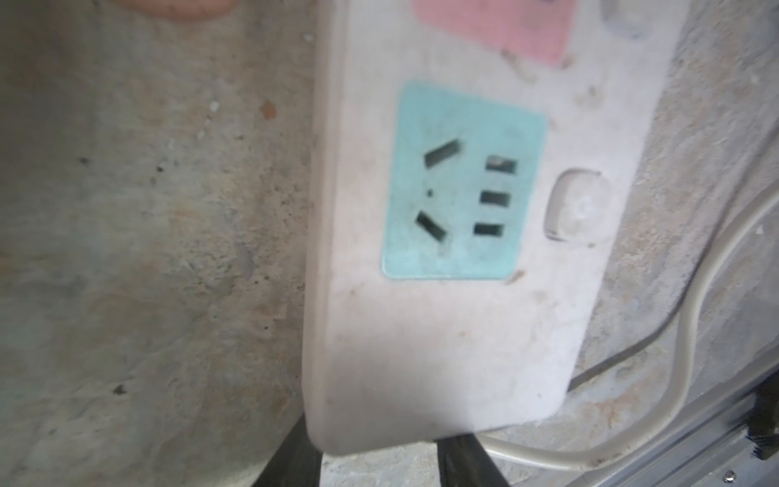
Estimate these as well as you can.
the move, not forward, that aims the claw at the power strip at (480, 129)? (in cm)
right by 2.1, up by 8.5

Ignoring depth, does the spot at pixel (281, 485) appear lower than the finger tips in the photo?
yes

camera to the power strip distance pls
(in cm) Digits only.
5.3

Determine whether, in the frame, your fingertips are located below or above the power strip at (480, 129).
below

